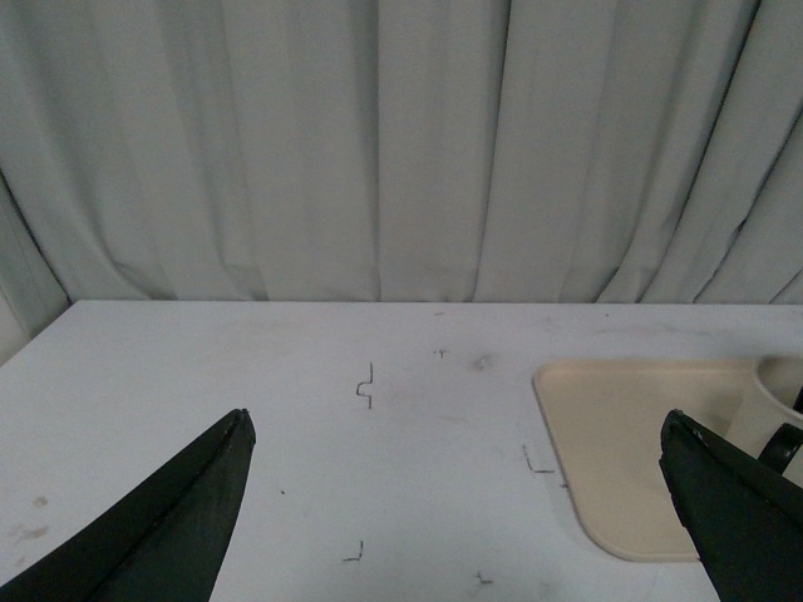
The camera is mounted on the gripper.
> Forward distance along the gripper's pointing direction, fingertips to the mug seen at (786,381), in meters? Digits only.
0.243
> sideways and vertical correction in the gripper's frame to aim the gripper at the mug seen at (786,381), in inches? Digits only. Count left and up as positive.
-12.1, -7.3
